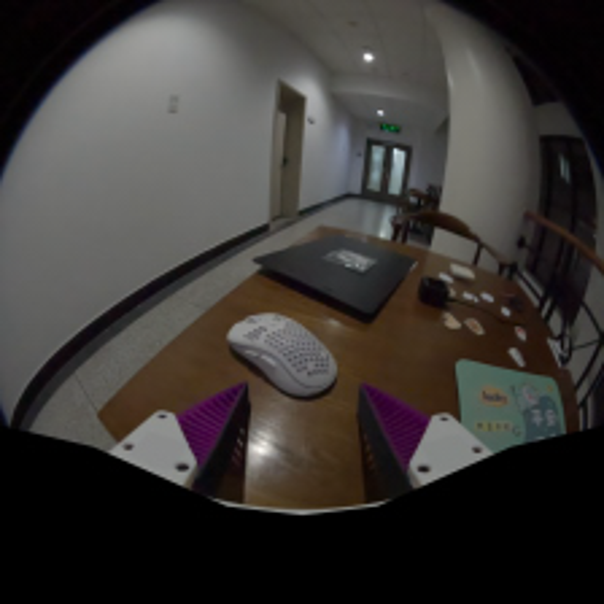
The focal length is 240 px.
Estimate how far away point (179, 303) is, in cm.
157.6
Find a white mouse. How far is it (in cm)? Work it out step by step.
Location: (279, 346)
Endpoints: (266, 373), (305, 329)
Apparent size = √((305 - 266)² + (373 - 329)²) = 59 px
Real size ≈ 5.7 cm
Distance from the camera = focal length · real size / apparent size = 240 · 5.7 / 59 = 23.2 cm
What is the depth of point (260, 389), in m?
0.208
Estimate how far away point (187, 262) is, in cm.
189.3
